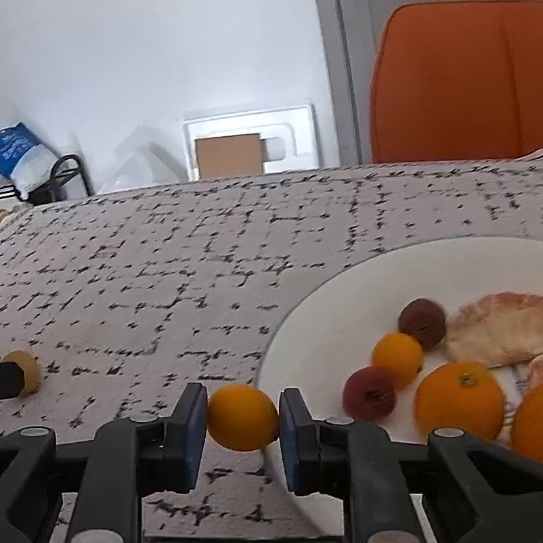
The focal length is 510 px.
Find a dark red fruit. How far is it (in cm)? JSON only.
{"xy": [369, 396], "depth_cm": 19.9}
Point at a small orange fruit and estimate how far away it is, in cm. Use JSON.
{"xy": [241, 417], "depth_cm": 12.8}
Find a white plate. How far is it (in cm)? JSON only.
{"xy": [324, 341], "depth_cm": 22.9}
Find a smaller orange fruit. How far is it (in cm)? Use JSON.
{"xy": [395, 353], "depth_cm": 21.2}
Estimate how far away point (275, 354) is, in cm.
21.2
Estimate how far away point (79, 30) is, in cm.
162.7
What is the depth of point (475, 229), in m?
0.333
